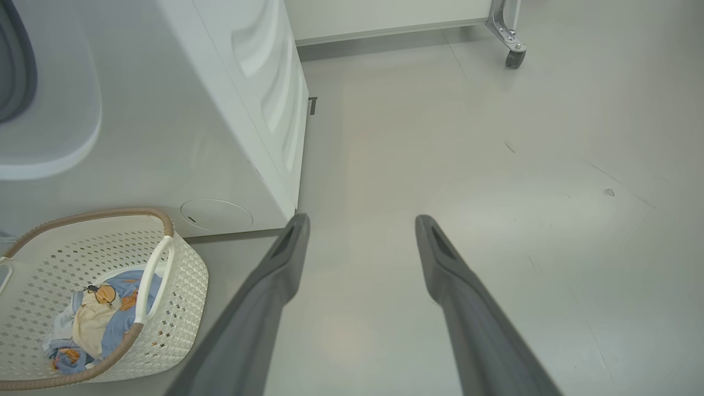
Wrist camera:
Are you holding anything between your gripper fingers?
No, nothing is between them.
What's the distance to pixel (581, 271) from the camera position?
39.2 centimetres.
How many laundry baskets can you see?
There is one laundry basket.
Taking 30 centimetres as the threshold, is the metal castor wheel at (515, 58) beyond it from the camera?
Yes.
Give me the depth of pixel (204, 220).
43.3 centimetres.
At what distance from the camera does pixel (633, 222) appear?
42.5 centimetres.
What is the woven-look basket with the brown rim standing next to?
It is standing next to a white appliance that looks like a washer or dryer.
